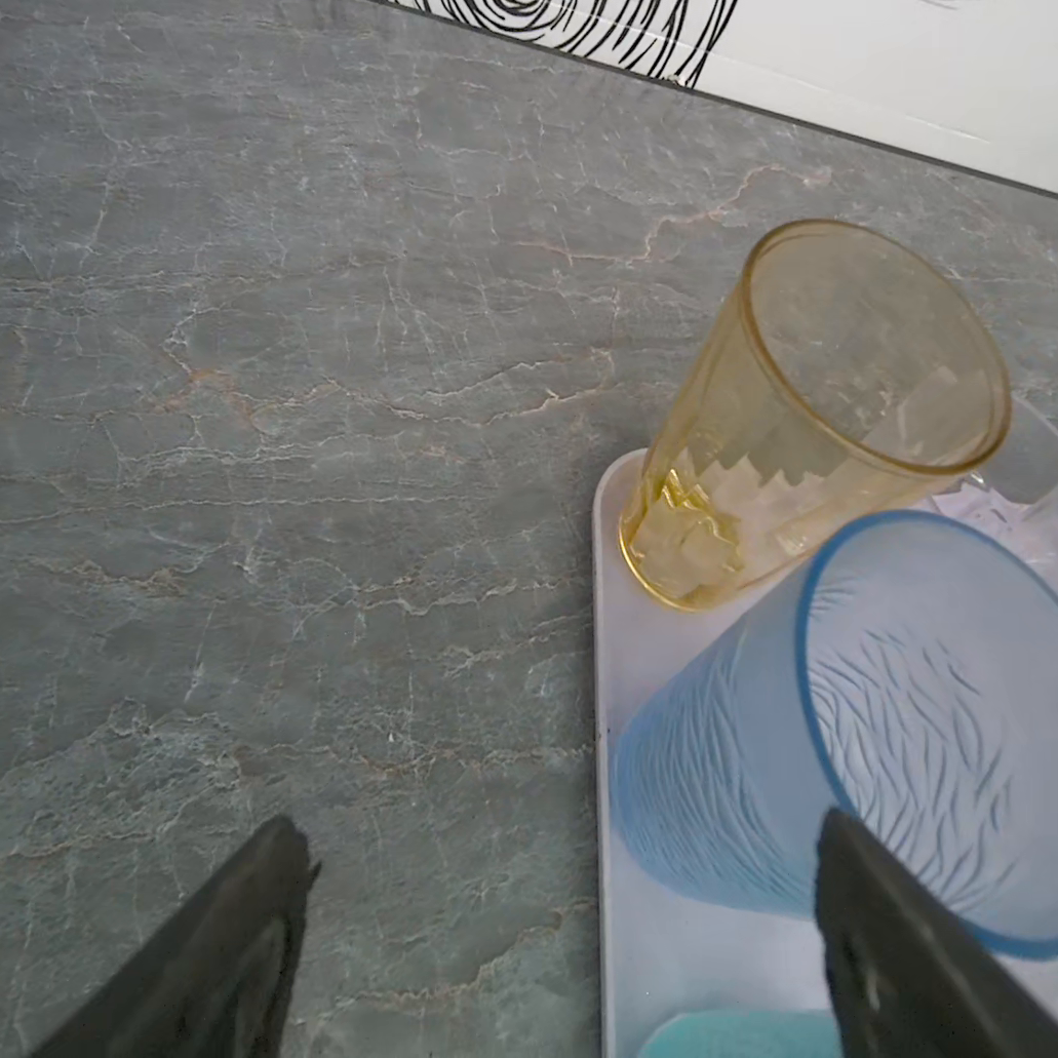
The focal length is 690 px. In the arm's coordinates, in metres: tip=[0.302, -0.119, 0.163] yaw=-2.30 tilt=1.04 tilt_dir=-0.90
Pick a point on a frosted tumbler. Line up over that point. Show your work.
Frosted tumbler: pixel (909, 692)
Going straight down, the gripper lands at: (422, 886)
Error right in the picture ≈ 0.126 m
Error up in the picture ≈ 0.043 m
Picture right, in the arm's axes = (cos(yaw), sin(yaw)) = (cos(-2.30), sin(-2.30)) = (-0.666, -0.746)
Picture up, in the arm's axes = (-sin(yaw), cos(yaw)) = (0.746, -0.666)
Move = error right × picture right + error up × picture up = 0.126 × (-0.666, -0.746) + 0.043 × (0.746, -0.666) = (-0.052, -0.123) m
Target = tip + move = (0.302, -0.119) + (-0.052, -0.123) = (0.250, -0.242) m
Length of the move = √((-0.052)² + (-0.123)²) = 0.134 m
Lined up already (within 0.02 m)? 0.134 ≥ 0.02, so no
